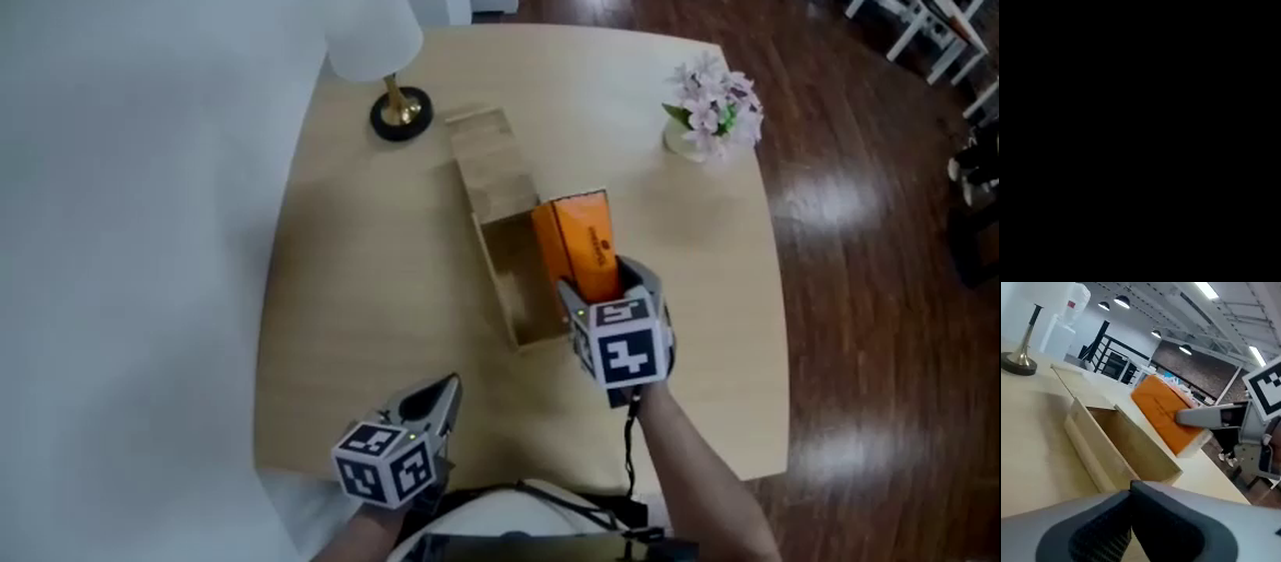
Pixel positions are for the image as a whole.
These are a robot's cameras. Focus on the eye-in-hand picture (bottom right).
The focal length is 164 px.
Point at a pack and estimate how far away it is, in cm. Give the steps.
Location: (1164, 411)
Endpoints: (1154, 427), (1191, 400)
Size in the image = sqrt((1191 - 1154)^2 + (427 - 400)^2) = 46 px
Physical size ≈ 8.2 cm
Depth = focal length * physical size / size in the image = 164 * 8.2 / 46 = 29.2 cm
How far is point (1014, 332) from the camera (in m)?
0.855
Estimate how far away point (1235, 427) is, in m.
0.207
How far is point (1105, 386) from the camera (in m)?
0.783
